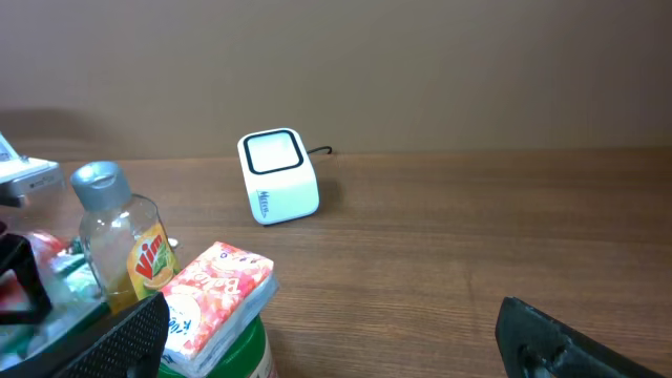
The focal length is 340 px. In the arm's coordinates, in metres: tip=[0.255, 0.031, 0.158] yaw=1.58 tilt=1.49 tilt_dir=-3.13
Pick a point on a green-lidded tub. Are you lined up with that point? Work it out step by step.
Green-lidded tub: pixel (246, 361)
Going straight down, the gripper lands: below the picture
Offset right in the picture ≈ -0.057 m
Offset up in the picture ≈ 0.054 m
Picture right, in the arm's axes = (cos(yaw), sin(yaw)) = (cos(1.58), sin(1.58)) = (-0.009, 1.000)
Picture up, in the arm's axes = (-sin(yaw), cos(yaw)) = (-1.000, -0.009)
Move = offset right × picture right + offset up × picture up = -0.057 × (-0.009, 1.000) + 0.054 × (-1.000, -0.009) = (-0.053, -0.057) m
Goal = tip + move = (0.255, 0.031) + (-0.053, -0.057) = (0.202, -0.026) m
Distance to move = √((-0.053)² + (-0.057)²) = 0.078 m
Lined up (within 0.02 m)? 0.078 ≥ 0.02, so no
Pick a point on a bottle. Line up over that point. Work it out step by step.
Bottle: pixel (129, 255)
Going straight down, the gripper lands: below the picture
Offset right in the picture ≈ -0.152 m
Offset up in the picture ≈ 0.120 m
Picture right, in the arm's axes = (cos(yaw), sin(yaw)) = (cos(1.58), sin(1.58)) = (-0.009, 1.000)
Picture up, in the arm's axes = (-sin(yaw), cos(yaw)) = (-1.000, -0.009)
Move = offset right × picture right + offset up × picture up = -0.152 × (-0.009, 1.000) + 0.120 × (-1.000, -0.009) = (-0.119, -0.153) m
Goal = tip + move = (0.255, 0.031) + (-0.119, -0.153) = (0.136, -0.122) m
Distance to move = √((-0.119)² + (-0.153)²) = 0.194 m
Lined up already (within 0.02 m)? 0.194 ≥ 0.02, so no
